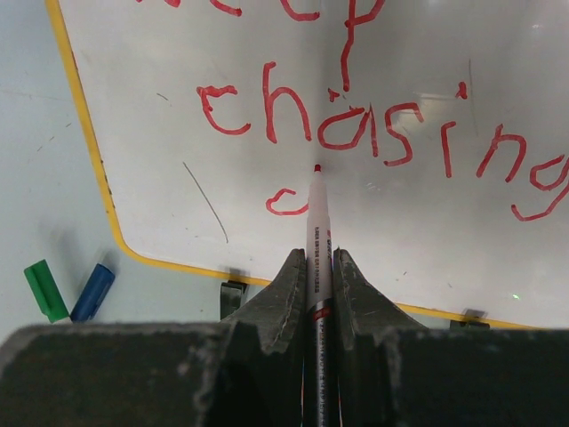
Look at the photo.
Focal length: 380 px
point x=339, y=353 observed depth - 9.5 cm.
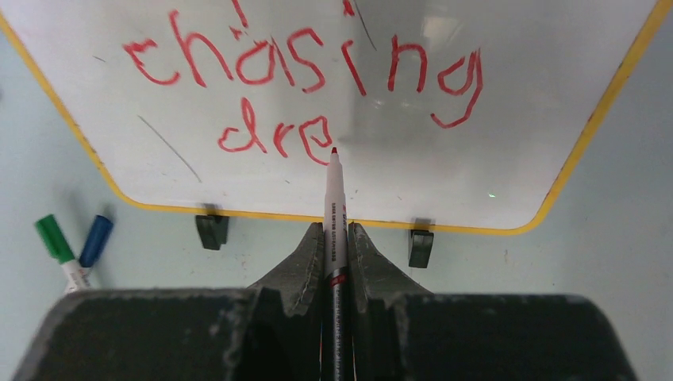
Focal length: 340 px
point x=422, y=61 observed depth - 16.2 cm.
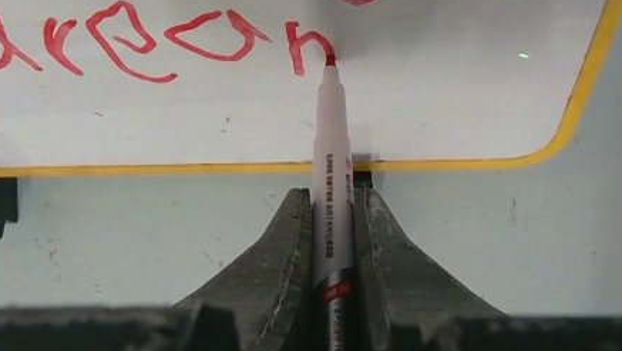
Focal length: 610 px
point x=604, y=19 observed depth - 17.0 cm.
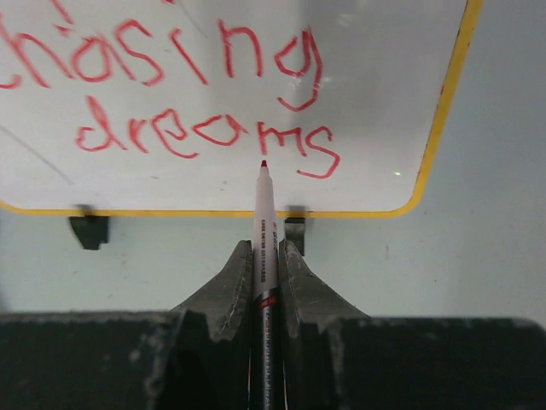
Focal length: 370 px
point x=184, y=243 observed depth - 27.6 cm.
